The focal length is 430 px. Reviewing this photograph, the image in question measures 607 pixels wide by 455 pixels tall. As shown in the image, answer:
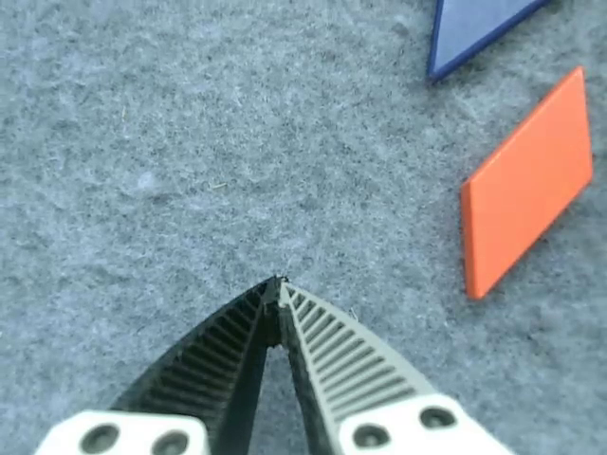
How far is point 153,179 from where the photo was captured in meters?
0.139

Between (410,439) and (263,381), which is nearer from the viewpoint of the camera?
(410,439)

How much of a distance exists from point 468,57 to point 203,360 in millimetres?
115

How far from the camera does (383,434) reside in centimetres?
7.1

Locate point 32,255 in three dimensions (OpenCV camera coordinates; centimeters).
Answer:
(-8.8, 0.9, 13.9)

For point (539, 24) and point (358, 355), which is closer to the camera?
point (358, 355)

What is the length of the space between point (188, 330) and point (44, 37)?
0.363ft

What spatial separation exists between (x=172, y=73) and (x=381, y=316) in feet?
0.340

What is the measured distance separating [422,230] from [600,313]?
0.057 metres

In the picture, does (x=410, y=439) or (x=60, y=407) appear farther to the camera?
(x=60, y=407)

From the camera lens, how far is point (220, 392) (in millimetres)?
86

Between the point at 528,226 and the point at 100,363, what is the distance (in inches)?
5.34

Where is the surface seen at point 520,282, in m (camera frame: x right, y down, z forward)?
(0.065, 0.016, 0.130)

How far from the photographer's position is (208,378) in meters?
0.090

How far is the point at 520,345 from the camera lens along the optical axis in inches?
5.05

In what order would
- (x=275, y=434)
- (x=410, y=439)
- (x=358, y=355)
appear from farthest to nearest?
(x=275, y=434) > (x=358, y=355) > (x=410, y=439)

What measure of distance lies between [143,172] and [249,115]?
1.54 inches

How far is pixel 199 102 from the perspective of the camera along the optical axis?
14.0 cm

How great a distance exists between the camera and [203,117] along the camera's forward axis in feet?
0.459

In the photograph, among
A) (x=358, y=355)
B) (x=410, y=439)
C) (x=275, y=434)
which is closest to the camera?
(x=410, y=439)

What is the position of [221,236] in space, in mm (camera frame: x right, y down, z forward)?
(-26, 2, 137)

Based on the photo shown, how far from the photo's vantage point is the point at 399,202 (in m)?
0.134

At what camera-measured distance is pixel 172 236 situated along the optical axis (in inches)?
5.41
